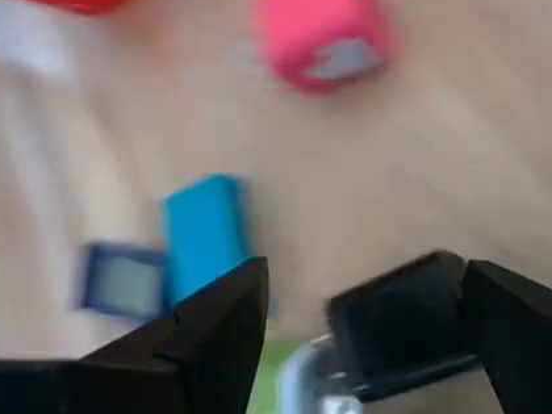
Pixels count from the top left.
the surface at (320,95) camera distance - 18 centimeters
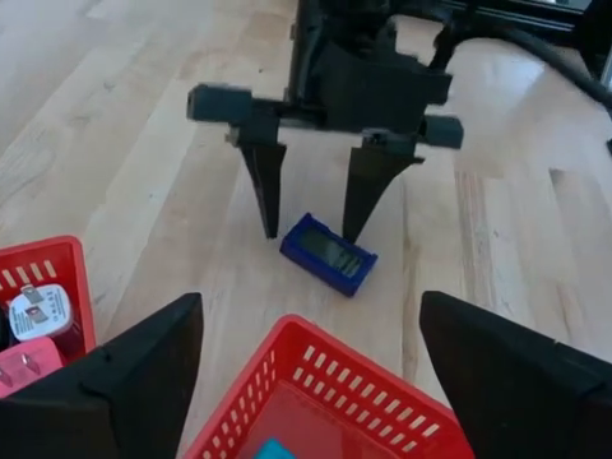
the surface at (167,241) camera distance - 29 centimeters
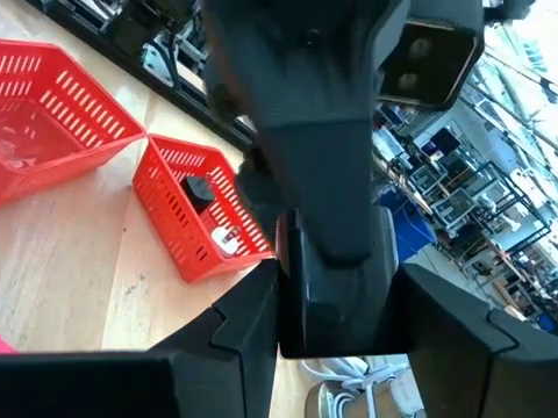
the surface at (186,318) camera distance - 33 centimeters
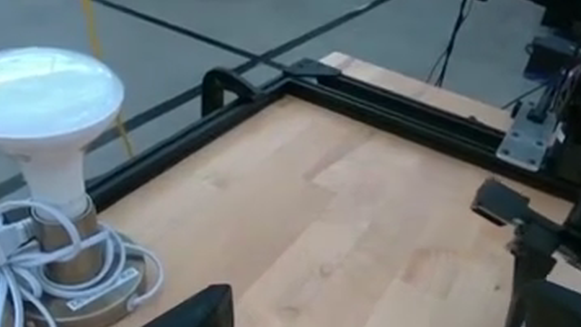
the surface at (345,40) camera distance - 343 centimeters
